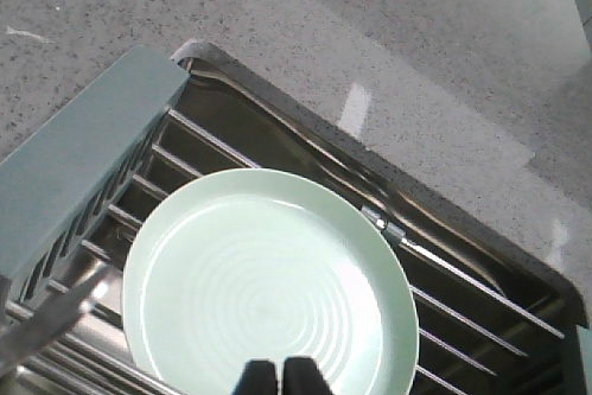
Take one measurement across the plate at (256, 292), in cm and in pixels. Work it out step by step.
True size: about 18.6 cm
Endpoints: (124, 268), (416, 322)
Size in the image = sqrt((416 - 124)^2 + (322 - 268)^2) = 297 px
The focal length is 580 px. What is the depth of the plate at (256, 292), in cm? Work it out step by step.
Depth = focal length * true size / size in the image = 580 * 18.6 / 297 = 36.3 cm
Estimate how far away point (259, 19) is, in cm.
48.1
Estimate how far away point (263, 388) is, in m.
0.100
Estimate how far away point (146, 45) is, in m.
0.383
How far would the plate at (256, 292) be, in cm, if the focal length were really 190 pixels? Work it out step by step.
Depth = focal length * true size / size in the image = 190 * 18.6 / 297 = 11.9 cm
